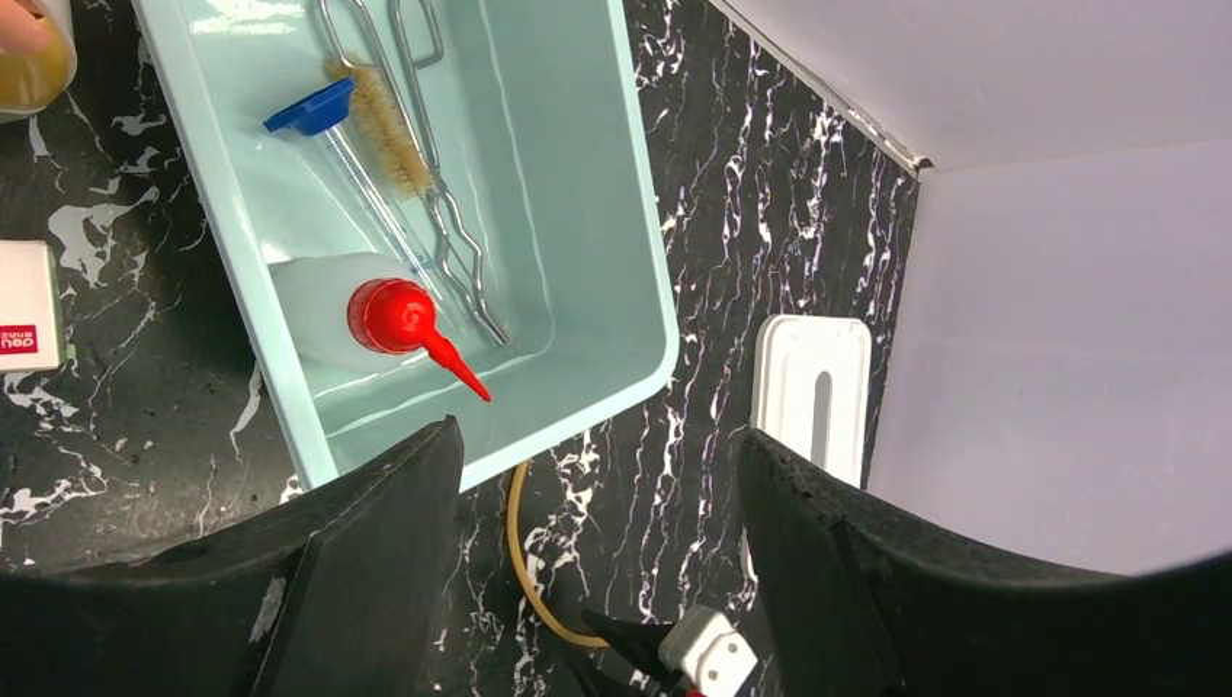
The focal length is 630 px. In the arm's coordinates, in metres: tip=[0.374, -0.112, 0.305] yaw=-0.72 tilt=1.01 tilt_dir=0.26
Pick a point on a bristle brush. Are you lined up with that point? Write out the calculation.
Bristle brush: pixel (385, 125)
Going straight down, the gripper lands at: (331, 363)
Error right in the image ≈ 0.058 m
Error up in the image ≈ 0.132 m
Image right, in the arm's axes = (cos(yaw), sin(yaw)) = (cos(-0.72), sin(-0.72)) = (0.752, -0.659)
Image up, in the arm's axes = (-sin(yaw), cos(yaw)) = (0.659, 0.752)
Move = error right × image right + error up × image up = 0.058 × (0.752, -0.659) + 0.132 × (0.659, 0.752) = (0.131, 0.061) m
New position = tip + move = (0.374, -0.112) + (0.131, 0.061) = (0.505, -0.051) m
Distance to move = √(0.131² + 0.061²) = 0.145 m
Lined up (within 0.02 m)? 0.145 ≥ 0.02, so no
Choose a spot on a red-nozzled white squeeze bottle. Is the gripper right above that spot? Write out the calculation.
Red-nozzled white squeeze bottle: pixel (390, 314)
Going straight down, the gripper lands at: (331, 363)
Error right in the image ≈ 0.008 m
Error up in the image ≈ 0.024 m
Image right, in the arm's axes = (cos(yaw), sin(yaw)) = (cos(-0.72), sin(-0.72)) = (0.752, -0.659)
Image up, in the arm's axes = (-sin(yaw), cos(yaw)) = (0.659, 0.752)
Move = error right × image right + error up × image up = 0.008 × (0.752, -0.659) + 0.024 × (0.659, 0.752) = (0.022, 0.013) m
New position = tip + move = (0.374, -0.112) + (0.022, 0.013) = (0.396, -0.099) m
Distance to move = √(0.022² + 0.013²) = 0.026 m
Lined up (within 0.02 m)? 0.026 ≥ 0.02, so no
